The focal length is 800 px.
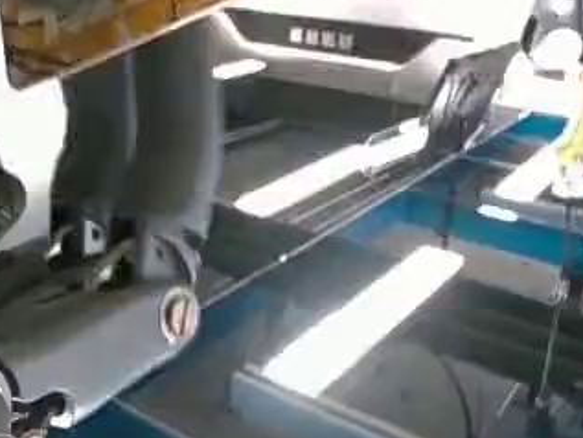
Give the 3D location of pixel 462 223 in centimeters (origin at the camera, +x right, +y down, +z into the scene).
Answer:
(90.6, 1.1, 471.5)

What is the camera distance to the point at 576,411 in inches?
84.28

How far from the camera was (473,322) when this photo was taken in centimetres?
358.7

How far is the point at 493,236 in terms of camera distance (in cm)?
462.3

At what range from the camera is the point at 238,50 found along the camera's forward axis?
773.2cm

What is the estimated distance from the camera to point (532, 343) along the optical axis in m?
3.443

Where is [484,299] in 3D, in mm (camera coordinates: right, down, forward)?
(796, 332, 3717)

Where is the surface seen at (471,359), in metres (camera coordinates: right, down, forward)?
(0.692, 0.555, 3.490)

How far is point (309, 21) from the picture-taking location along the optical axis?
7333mm

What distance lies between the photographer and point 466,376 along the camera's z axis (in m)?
3.524

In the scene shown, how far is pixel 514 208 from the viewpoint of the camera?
4586mm

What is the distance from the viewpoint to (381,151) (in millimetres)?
5074
